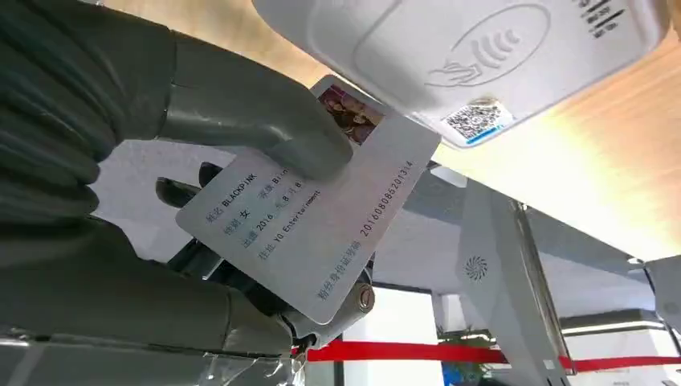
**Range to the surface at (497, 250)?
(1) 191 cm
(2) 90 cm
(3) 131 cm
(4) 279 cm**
3

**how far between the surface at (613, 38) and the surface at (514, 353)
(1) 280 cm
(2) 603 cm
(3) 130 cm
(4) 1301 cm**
3

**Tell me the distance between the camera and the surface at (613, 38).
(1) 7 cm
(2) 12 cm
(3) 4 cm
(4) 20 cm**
2

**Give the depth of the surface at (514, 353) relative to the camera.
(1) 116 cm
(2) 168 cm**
1

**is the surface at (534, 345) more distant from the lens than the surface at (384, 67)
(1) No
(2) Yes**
2

